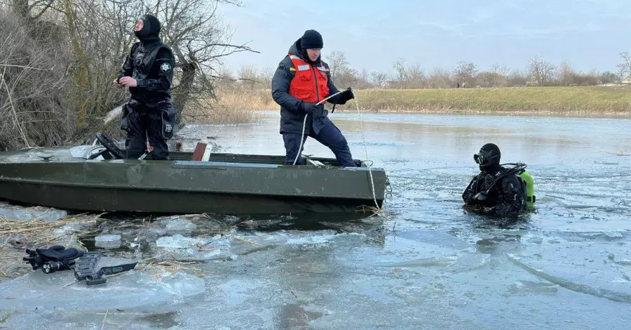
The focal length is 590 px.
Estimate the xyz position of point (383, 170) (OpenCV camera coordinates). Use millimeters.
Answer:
(613, 54, 5355)

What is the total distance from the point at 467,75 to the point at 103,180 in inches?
2798

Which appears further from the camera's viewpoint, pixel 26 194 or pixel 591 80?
pixel 591 80

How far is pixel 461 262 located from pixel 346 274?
906 mm

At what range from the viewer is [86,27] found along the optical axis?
35.1ft

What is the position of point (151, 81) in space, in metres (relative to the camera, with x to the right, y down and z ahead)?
(-1.53, -0.77, 5.50)

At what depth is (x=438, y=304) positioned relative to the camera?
3439 millimetres

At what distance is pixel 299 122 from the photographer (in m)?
5.79

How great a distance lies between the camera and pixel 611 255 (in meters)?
4.50

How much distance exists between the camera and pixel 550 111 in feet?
138

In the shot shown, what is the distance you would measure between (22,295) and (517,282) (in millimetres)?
2998

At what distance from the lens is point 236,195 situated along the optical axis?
214 inches

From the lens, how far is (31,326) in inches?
116

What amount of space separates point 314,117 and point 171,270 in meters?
2.36

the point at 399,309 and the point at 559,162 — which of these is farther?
the point at 559,162

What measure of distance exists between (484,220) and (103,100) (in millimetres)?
8119

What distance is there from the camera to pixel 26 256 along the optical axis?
404cm

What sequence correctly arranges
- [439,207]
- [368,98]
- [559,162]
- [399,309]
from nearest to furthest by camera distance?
[399,309] < [439,207] < [559,162] < [368,98]

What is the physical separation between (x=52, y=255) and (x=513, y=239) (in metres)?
3.53

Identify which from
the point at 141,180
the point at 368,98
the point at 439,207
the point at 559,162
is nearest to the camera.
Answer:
the point at 141,180

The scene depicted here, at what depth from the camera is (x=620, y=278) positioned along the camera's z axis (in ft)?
12.9

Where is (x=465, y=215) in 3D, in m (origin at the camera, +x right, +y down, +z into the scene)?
(1.49, 0.50, 5.87)

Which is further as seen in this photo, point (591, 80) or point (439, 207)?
point (591, 80)
